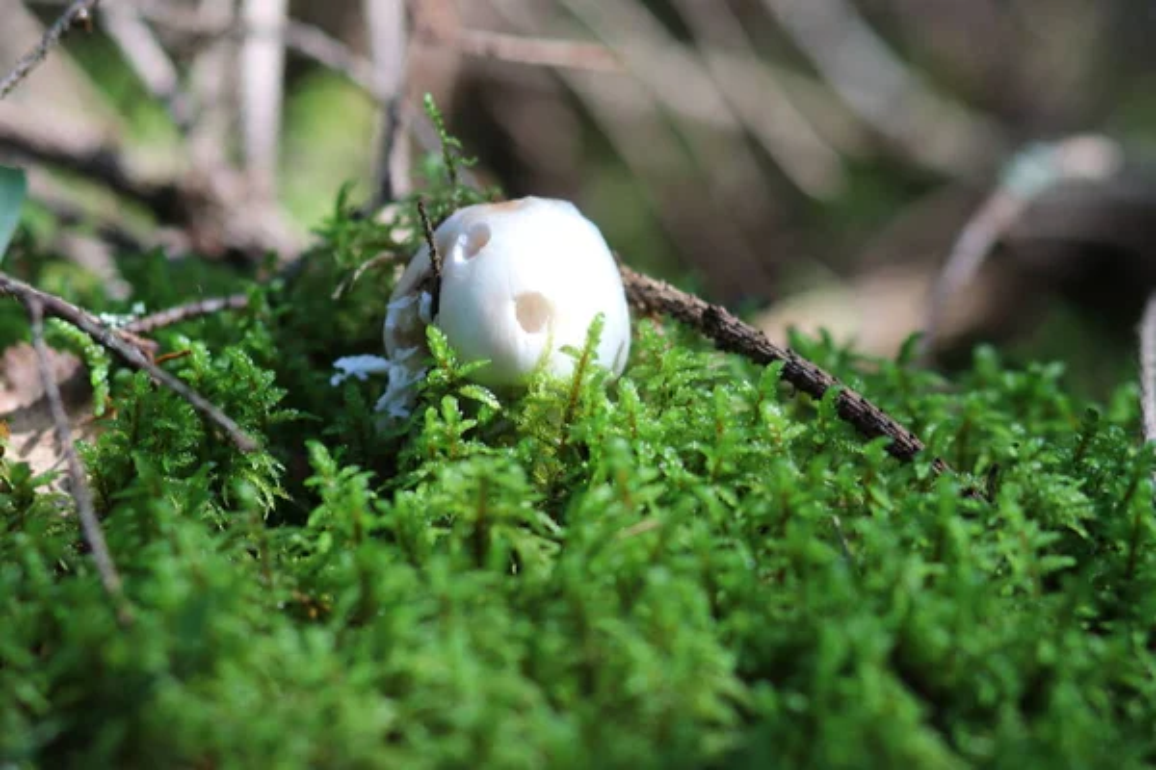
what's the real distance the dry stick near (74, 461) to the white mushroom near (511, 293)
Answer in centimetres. It comes to 8.0cm.
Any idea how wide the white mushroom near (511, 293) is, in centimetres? About 4.3cm across.
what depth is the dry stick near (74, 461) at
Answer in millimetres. I'd estimate 225mm.
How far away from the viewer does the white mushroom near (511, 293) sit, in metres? Approximately 0.256m.
